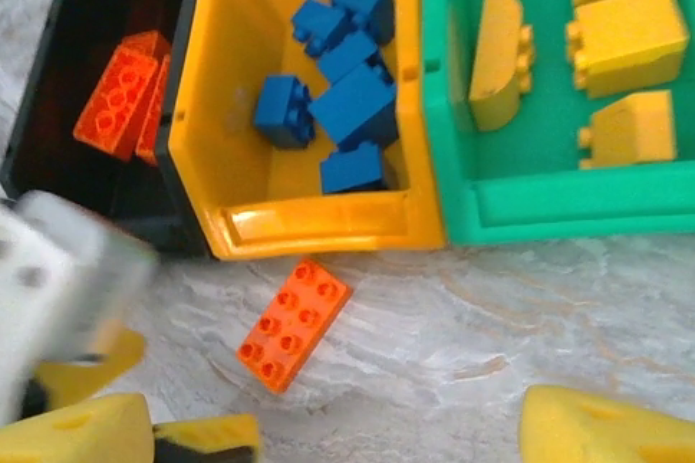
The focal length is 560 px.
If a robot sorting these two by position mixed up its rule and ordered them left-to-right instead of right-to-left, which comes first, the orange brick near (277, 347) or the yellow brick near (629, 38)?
the orange brick
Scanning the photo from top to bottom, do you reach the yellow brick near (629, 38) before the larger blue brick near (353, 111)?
yes
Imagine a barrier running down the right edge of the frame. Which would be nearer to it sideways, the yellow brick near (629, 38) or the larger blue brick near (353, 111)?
the yellow brick
